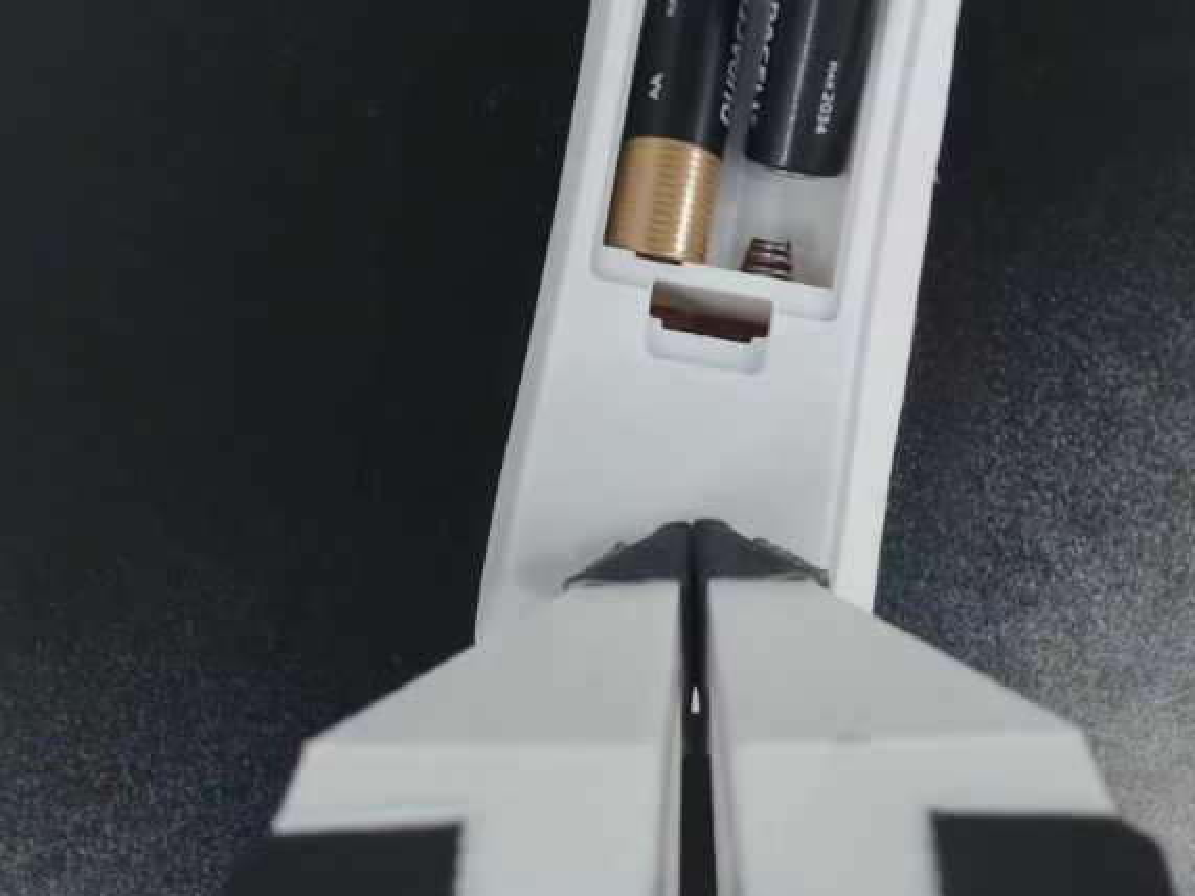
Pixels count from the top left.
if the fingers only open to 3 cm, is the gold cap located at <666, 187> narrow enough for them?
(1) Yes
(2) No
(1) Yes
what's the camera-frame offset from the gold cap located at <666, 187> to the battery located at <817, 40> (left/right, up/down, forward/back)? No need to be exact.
Right by 2 cm, up by 2 cm, forward by 0 cm.
